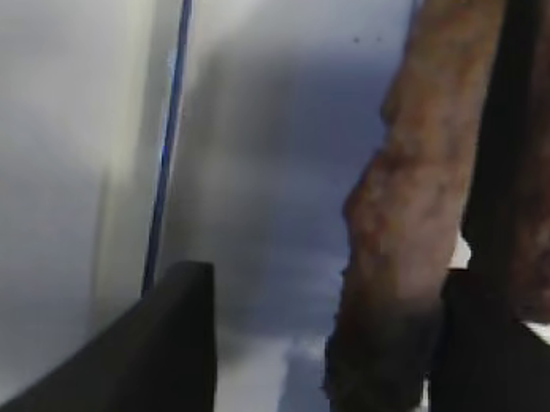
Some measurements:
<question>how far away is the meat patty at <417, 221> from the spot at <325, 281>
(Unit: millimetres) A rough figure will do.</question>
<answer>106</answer>
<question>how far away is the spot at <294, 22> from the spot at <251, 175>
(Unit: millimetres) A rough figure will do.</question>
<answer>42</answer>
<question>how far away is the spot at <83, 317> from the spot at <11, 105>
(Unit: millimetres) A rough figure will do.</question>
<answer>60</answer>
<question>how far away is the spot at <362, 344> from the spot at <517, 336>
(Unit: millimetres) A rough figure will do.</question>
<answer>28</answer>
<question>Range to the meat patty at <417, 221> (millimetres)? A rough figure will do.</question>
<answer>106</answer>
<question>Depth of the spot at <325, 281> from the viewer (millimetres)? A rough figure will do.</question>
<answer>210</answer>
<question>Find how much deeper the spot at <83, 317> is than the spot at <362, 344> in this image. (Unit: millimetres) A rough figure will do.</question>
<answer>103</answer>
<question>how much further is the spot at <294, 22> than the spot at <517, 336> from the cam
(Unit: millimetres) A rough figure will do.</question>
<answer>102</answer>
